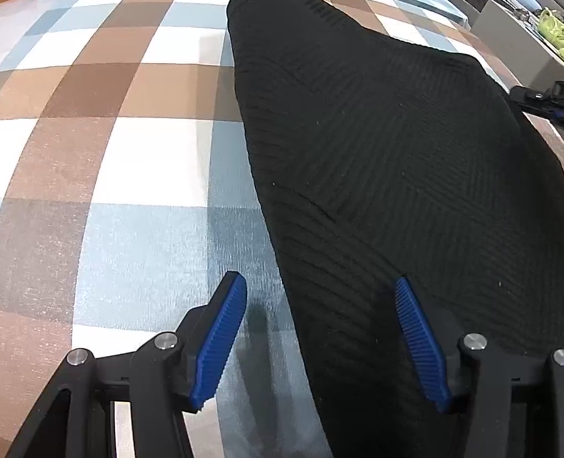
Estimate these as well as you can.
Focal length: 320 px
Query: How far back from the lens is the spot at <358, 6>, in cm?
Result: Maybe 40.8 centimeters.
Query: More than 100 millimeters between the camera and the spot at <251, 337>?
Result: yes
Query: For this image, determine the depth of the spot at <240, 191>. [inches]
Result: 7.3 inches from the camera.
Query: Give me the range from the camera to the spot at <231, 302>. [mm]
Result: 107 millimeters from the camera.
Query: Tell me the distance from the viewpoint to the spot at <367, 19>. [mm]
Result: It's 385 millimeters away.
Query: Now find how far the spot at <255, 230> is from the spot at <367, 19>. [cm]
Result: Around 39.1 centimeters.
